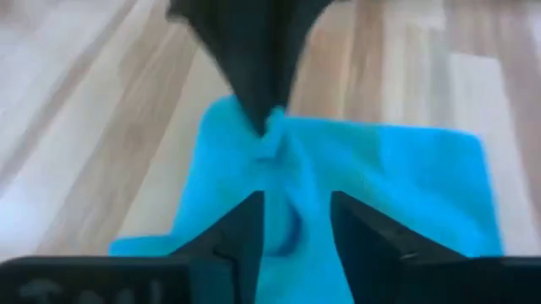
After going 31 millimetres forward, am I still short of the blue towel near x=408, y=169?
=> Yes
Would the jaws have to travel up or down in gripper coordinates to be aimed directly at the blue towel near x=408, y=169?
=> down
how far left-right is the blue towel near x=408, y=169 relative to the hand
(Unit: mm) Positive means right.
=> 84
